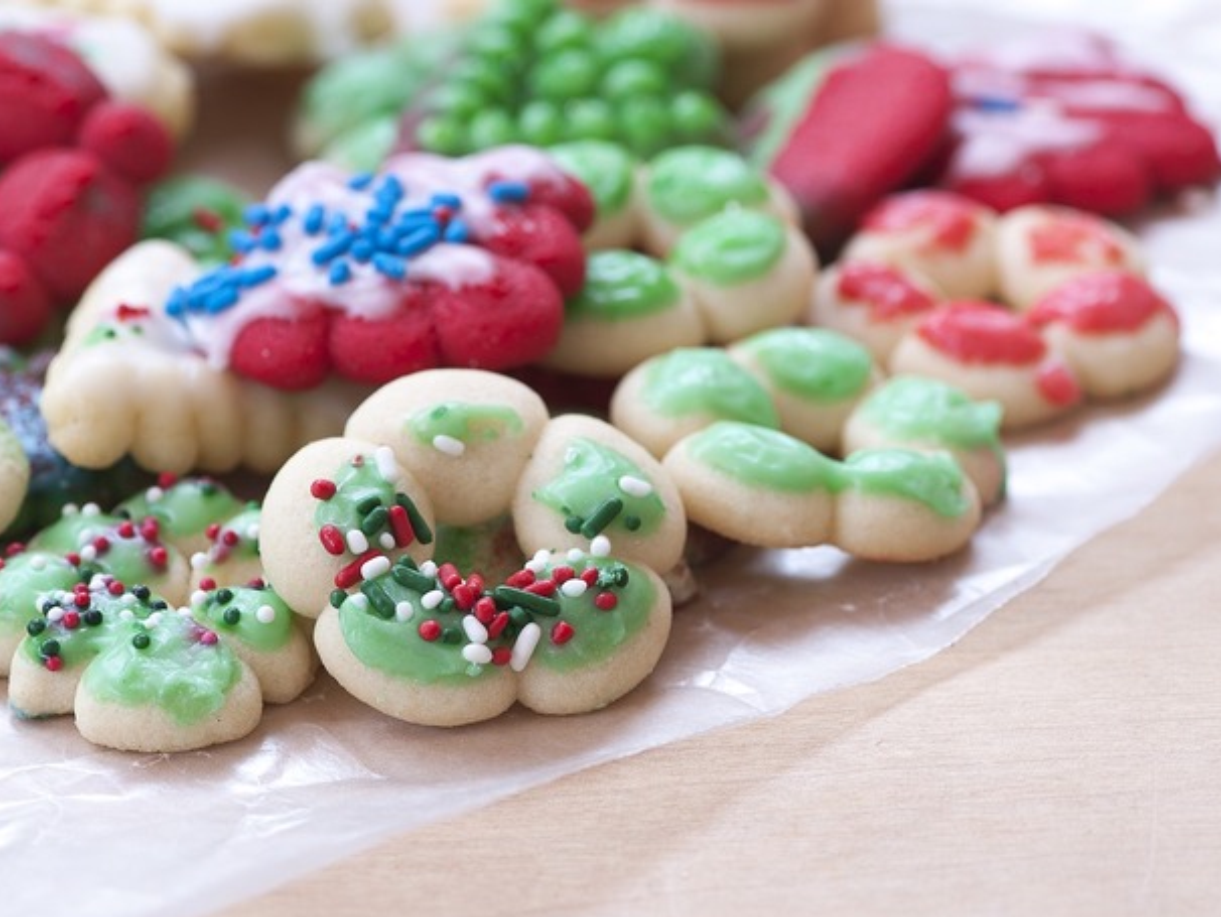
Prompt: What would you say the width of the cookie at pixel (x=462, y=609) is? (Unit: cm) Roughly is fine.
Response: ~4 cm

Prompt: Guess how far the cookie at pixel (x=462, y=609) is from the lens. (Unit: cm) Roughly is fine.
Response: ~25 cm

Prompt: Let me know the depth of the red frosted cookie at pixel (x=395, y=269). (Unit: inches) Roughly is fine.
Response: ~11 in

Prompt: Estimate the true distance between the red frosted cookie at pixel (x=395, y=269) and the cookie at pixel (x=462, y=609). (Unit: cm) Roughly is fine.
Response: ~4 cm

